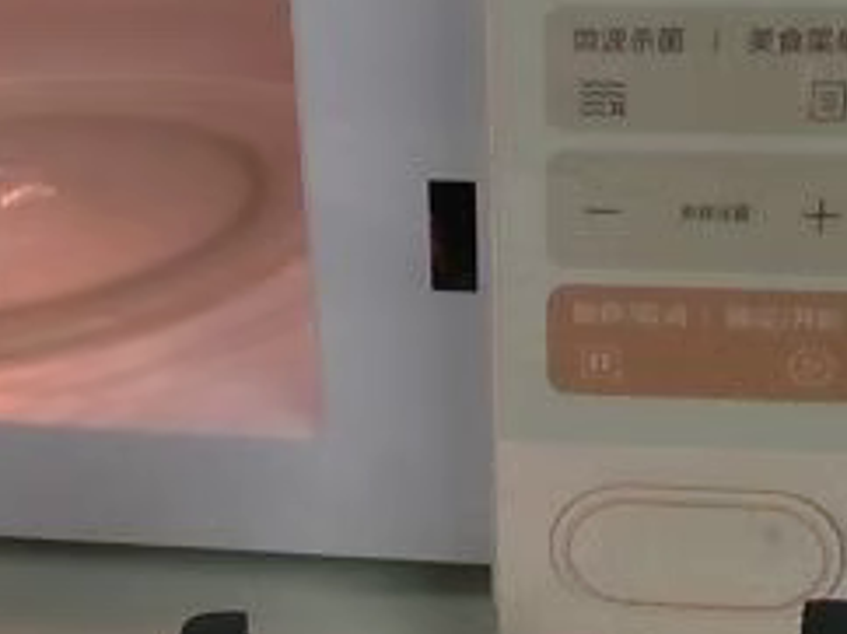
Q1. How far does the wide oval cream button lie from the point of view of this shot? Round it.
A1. 28 cm.

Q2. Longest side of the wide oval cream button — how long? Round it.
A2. 6 cm.

